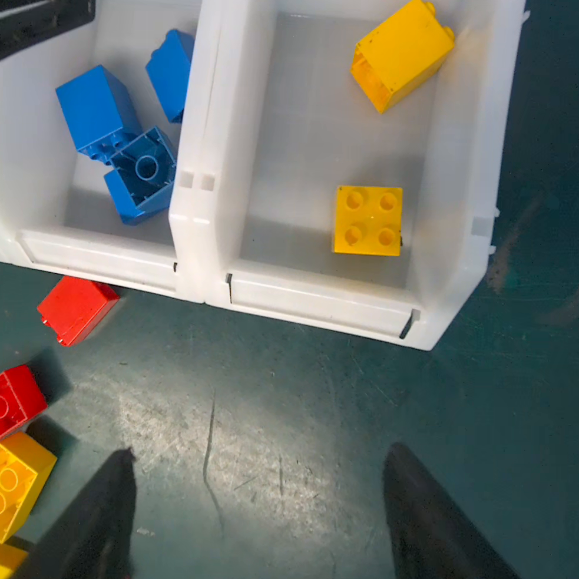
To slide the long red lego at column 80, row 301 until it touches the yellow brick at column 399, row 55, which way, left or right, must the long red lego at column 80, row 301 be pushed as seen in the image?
right
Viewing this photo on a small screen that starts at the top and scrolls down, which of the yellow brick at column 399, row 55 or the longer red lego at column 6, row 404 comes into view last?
the longer red lego
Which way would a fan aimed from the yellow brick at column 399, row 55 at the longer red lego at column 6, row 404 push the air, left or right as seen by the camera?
left
